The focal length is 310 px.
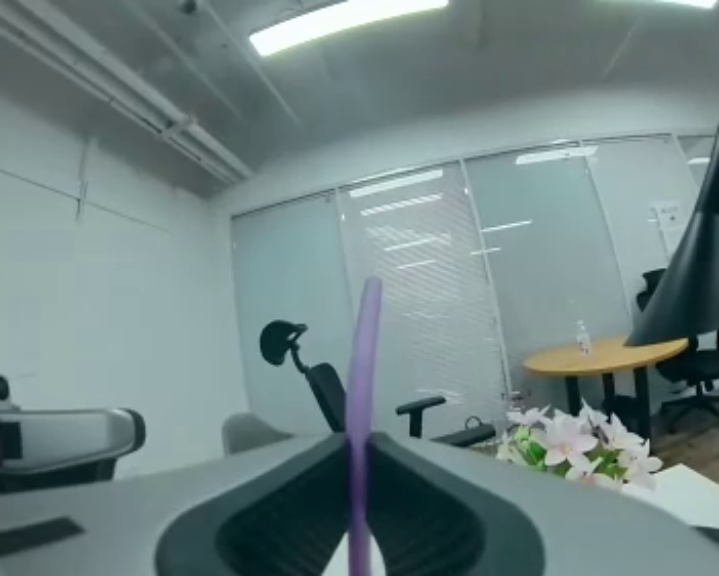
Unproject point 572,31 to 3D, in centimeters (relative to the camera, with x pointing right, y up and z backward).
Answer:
(201.6, 245.5, -204.2)

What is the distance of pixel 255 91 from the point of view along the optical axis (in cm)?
263.7

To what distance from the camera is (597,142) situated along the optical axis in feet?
6.79

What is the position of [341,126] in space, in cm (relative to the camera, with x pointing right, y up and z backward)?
(-17.6, 149.1, -264.0)

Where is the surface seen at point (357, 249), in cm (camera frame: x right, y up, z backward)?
(-1.8, 31.7, -247.8)

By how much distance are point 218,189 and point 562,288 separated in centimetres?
323.3

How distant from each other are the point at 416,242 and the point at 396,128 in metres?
1.07

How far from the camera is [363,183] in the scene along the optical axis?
99.77 inches

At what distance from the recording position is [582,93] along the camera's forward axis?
2125 mm

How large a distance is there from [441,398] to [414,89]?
2.60 metres

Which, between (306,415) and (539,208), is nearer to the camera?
(539,208)

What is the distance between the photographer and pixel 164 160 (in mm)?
2336

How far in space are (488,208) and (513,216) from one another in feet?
0.66

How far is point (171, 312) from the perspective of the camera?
85.16 inches

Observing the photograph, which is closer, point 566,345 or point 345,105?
point 566,345

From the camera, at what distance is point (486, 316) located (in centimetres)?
217.9

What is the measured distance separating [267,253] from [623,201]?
120.77 inches

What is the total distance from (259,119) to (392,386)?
286.0cm

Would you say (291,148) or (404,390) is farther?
(291,148)

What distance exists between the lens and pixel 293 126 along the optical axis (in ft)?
9.06

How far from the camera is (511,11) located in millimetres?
1939
